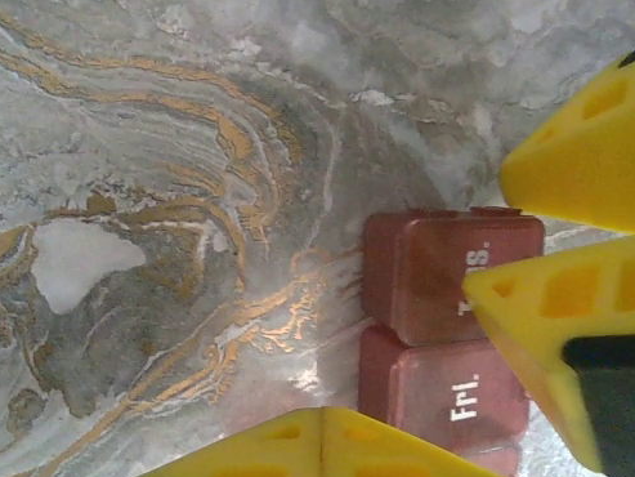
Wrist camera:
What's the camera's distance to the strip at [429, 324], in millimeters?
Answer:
Somewhere near 112 mm.
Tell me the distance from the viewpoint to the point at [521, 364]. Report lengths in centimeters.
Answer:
9.0 cm or so.
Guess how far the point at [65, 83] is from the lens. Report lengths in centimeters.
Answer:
The depth is 9.9 cm.
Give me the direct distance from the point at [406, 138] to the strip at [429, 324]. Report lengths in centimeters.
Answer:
~4.7 cm
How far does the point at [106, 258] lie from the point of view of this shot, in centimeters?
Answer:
It's 10.6 cm away.
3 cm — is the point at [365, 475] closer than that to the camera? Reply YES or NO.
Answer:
NO
